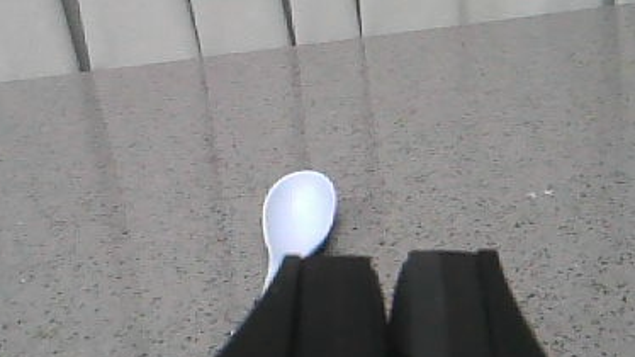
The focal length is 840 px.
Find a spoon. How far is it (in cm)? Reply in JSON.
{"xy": [299, 203], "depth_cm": 41.8}
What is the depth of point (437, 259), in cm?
10.7
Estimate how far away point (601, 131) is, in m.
0.507
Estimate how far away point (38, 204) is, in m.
0.490
